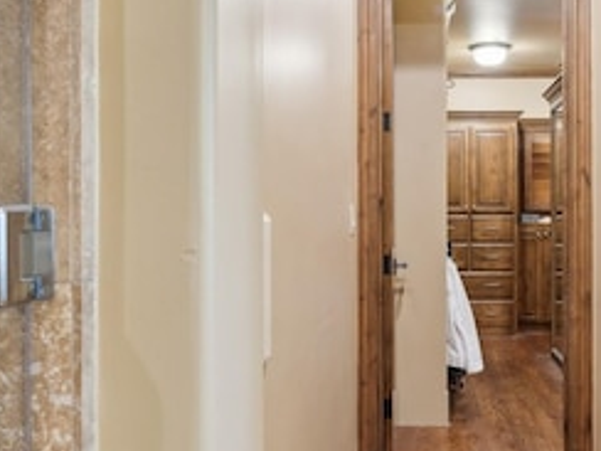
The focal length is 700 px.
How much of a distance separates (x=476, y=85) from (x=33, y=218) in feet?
23.6

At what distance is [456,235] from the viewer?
688cm

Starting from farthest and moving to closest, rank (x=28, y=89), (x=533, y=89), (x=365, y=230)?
(x=533, y=89) → (x=365, y=230) → (x=28, y=89)

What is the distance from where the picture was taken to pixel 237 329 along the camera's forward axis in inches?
30.0

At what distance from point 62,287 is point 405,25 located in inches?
135

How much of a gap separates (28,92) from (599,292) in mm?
2533

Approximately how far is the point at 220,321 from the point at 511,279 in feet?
21.4

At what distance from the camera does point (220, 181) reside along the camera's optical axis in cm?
73

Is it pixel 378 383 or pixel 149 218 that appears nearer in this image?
pixel 149 218

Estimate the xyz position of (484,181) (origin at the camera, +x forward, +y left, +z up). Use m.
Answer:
(6.87, -1.87, 0.44)

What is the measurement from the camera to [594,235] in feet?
9.06

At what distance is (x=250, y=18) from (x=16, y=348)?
1.38ft

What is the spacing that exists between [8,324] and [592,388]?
8.78 ft

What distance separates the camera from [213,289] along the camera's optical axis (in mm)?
729

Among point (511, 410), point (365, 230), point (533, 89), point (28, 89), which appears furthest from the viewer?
point (533, 89)

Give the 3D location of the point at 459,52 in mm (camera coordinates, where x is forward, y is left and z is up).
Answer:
(6641, -1558, 1656)

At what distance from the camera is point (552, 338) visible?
617 centimetres

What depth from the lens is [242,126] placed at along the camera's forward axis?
30.9 inches

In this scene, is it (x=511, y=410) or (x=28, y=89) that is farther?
(x=511, y=410)

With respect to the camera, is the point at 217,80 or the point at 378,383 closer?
the point at 217,80

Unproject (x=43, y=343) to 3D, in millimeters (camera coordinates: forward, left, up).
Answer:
(664, 223, -106)

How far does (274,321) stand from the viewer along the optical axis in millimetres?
1409

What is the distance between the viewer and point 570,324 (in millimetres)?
2870
